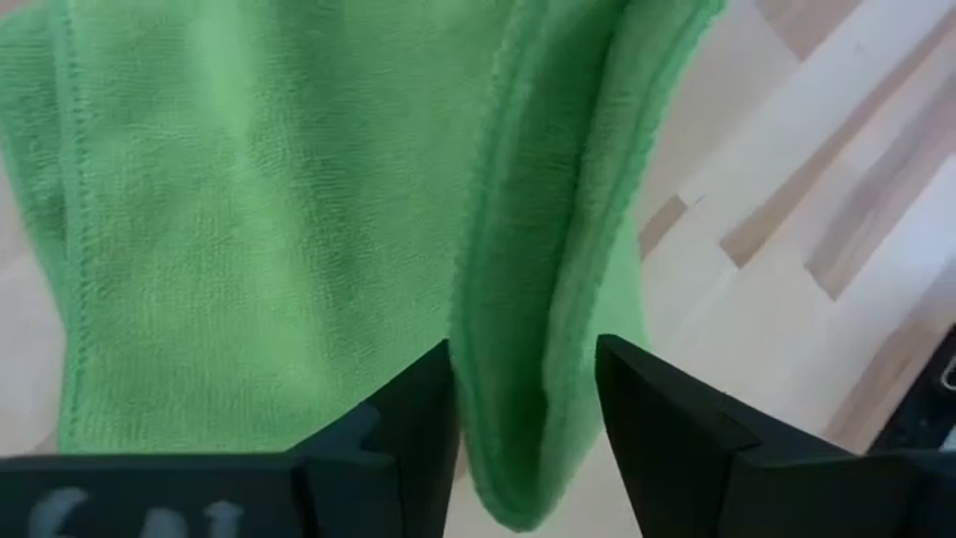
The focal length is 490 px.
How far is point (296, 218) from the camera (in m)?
0.155
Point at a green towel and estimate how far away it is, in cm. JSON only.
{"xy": [323, 177], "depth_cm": 15.9}
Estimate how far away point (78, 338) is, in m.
0.143
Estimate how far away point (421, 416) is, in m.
0.070
